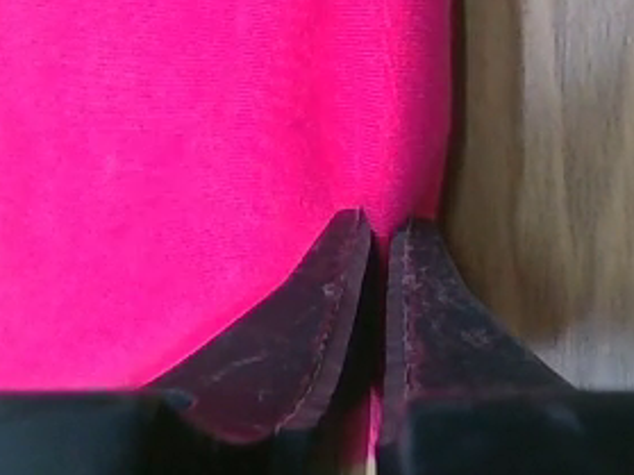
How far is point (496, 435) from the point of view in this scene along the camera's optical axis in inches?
1.33

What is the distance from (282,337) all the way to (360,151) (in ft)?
0.23

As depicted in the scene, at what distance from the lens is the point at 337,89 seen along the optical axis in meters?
0.16

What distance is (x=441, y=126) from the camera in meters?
0.15

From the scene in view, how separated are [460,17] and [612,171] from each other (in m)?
0.04

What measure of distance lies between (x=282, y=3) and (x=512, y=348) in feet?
0.31

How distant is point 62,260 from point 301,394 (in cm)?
14.4

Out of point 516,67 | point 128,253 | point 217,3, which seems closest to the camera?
point 516,67

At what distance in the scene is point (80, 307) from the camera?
0.692 ft

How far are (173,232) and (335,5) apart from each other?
6.3 centimetres

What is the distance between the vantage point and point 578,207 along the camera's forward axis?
5.98 inches

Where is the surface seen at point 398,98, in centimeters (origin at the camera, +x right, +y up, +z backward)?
(1.4, 2.3, -14.8)

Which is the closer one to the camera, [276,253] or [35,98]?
[276,253]

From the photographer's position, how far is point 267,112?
169 millimetres

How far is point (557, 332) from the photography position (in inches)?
6.33

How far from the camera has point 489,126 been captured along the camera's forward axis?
157 mm

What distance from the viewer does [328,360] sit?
0.09 metres

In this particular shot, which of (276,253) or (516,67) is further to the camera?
(276,253)

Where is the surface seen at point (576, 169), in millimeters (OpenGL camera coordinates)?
(45, 12, -150)

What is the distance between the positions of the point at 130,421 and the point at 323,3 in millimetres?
125

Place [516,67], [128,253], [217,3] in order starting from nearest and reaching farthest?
[516,67] → [217,3] → [128,253]

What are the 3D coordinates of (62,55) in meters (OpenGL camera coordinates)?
(-0.055, 0.040, -0.198)

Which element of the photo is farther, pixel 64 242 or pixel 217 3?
pixel 64 242
